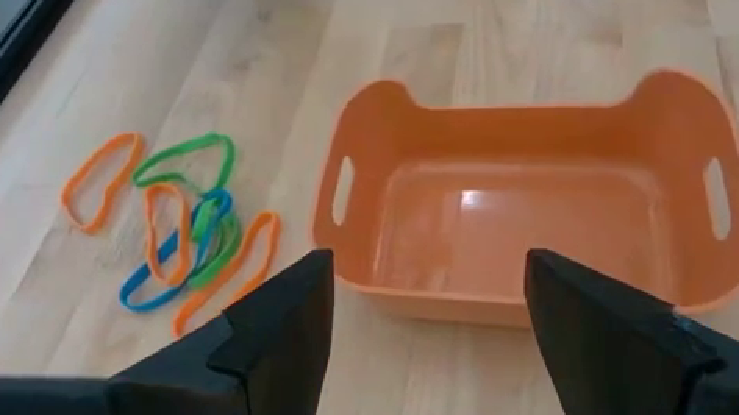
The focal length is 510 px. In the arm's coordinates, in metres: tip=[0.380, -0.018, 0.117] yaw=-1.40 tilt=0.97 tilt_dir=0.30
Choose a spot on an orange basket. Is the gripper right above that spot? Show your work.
Orange basket: pixel (489, 181)
Going straight down, the gripper lands at: (464, 404)
Error right in the image ≈ 0.023 m
Error up in the image ≈ 0.103 m
Image right, in the arm's axes = (cos(yaw), sin(yaw)) = (cos(-1.40), sin(-1.40)) = (0.170, -0.985)
Image up, in the arm's axes = (-sin(yaw), cos(yaw)) = (0.985, 0.170)
Move = error right · image right + error up · image up = 0.023 · (0.170, -0.985) + 0.103 · (0.985, 0.170) = (0.105, -0.005) m
Goal = tip + move = (0.380, -0.018) + (0.105, -0.005) = (0.485, -0.023) m
Length of the move = √(0.105² + (-0.005)²) = 0.105 m
Lined up (within 0.02 m)? 0.105 ≥ 0.02, so no
